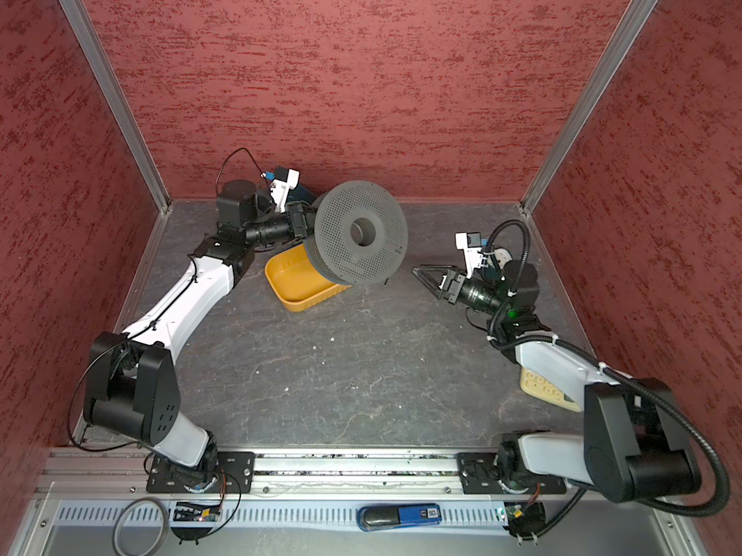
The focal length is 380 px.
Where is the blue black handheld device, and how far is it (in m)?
(368, 517), 0.668 m
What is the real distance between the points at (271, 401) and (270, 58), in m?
0.789
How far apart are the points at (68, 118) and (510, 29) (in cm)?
98.7
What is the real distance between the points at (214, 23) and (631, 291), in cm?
110.1
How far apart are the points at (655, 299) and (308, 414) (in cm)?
76.9
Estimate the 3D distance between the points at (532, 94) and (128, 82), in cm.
102.3
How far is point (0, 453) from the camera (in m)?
0.662
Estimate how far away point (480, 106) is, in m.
1.000
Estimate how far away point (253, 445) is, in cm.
79.9
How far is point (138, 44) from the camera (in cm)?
89.0
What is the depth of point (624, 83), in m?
0.877
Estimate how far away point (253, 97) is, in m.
0.979
